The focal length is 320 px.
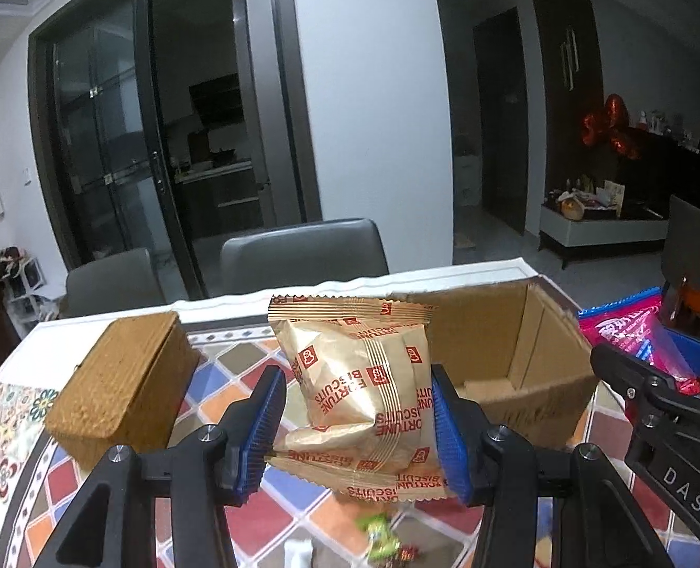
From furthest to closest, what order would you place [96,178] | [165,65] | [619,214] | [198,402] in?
[165,65] → [619,214] → [96,178] → [198,402]

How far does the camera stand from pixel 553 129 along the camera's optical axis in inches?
72.95

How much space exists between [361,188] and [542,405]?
4.065 ft

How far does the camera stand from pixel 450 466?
73 mm

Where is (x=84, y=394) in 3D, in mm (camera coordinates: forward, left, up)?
(293, 344, -140)

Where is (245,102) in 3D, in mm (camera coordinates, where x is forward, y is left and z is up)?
(1324, 506, 877)

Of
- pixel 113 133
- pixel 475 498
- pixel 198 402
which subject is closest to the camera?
pixel 475 498

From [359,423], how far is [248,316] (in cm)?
54.5

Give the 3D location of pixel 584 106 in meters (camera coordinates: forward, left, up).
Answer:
(1.700, -1.798, 1.384)

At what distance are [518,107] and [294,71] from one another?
83.78 inches

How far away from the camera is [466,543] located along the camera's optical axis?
20.7cm

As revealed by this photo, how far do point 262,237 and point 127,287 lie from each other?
1.443 feet

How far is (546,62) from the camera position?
5.257 feet

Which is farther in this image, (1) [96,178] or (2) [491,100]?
(2) [491,100]

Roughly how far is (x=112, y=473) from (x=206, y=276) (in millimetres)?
2632

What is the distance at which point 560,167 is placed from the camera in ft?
6.519

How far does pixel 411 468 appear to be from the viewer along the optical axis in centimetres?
8.9

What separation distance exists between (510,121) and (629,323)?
305.2 centimetres

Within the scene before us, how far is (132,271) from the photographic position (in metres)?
0.742

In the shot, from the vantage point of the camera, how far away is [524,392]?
0.606 feet

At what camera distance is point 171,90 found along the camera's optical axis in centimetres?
266.1

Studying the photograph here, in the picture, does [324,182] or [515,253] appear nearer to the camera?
[324,182]

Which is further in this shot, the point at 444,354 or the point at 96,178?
the point at 96,178
